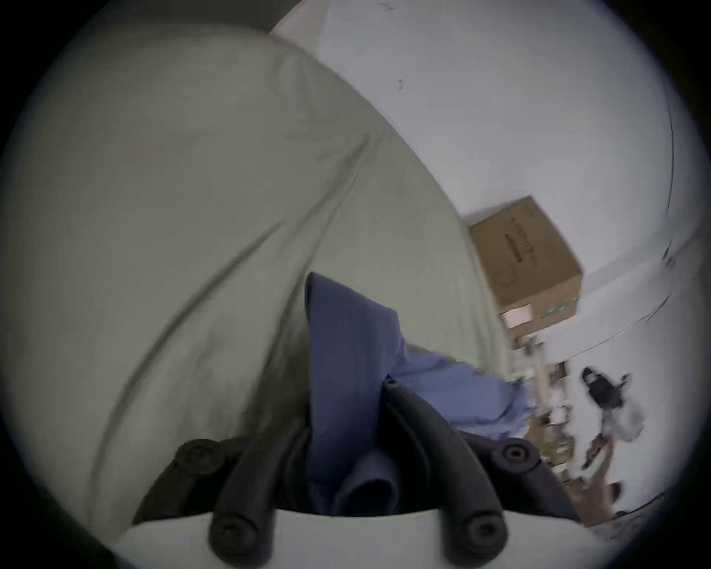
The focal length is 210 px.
Taking depth into account, point (357, 105) and point (382, 384) are 63.8 centimetres apart.
Point (357, 105) appears at a camera distance of 43.7 centimetres.
Of point (521, 320) and point (482, 118), the camera is closer to point (482, 118).
Subtracting the depth of point (330, 422) from that of point (230, 182) gives 2.2 centimetres.
Subtracting the depth of point (382, 384) from that of point (469, 348) gives 20.1 centimetres.
distance from point (330, 422) to point (482, 118) is roughly 117.6 centimetres
